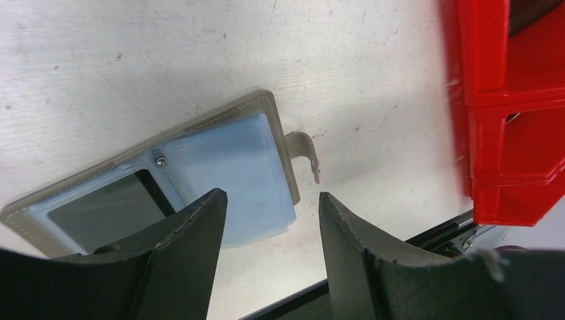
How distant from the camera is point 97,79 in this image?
0.139 m

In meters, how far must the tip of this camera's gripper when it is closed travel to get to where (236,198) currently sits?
0.057

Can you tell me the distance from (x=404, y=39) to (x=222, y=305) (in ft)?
0.923

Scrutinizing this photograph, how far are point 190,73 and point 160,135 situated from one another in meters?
0.039

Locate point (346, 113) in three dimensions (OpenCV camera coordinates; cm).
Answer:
(5.2, -4.0, 23.0)

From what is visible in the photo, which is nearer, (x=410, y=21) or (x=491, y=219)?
(x=410, y=21)

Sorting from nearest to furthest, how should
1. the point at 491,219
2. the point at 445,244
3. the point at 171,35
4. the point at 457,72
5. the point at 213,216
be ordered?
the point at 213,216
the point at 171,35
the point at 457,72
the point at 491,219
the point at 445,244

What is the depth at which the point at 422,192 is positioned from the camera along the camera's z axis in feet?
1.172

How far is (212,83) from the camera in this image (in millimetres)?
167

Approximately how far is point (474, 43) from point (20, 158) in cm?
29.8

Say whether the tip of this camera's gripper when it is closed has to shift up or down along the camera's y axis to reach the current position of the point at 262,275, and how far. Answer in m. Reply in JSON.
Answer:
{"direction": "down", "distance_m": 0.092}

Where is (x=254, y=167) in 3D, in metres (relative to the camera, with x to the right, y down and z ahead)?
(-0.018, 0.003, 0.190)

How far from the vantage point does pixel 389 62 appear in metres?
0.226

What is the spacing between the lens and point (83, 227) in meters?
0.169

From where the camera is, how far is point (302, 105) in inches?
8.13

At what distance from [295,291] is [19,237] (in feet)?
0.832

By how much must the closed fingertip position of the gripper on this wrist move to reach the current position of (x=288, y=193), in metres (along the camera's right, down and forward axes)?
(0.010, 0.005, 0.058)

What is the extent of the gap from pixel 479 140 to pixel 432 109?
0.194 feet

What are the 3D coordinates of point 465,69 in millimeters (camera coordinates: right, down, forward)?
(155, -79, 239)

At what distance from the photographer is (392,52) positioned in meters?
0.223

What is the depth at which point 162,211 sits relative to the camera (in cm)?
18.1

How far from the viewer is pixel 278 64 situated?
18.2 centimetres

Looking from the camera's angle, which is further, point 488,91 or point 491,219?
point 491,219

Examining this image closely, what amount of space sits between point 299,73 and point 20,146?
15.7 centimetres

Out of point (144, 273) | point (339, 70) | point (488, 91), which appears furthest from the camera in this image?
point (488, 91)

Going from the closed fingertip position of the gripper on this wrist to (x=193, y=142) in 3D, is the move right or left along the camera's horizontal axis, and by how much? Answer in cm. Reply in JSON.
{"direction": "left", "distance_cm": 4.7}

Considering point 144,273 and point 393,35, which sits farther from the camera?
point 393,35
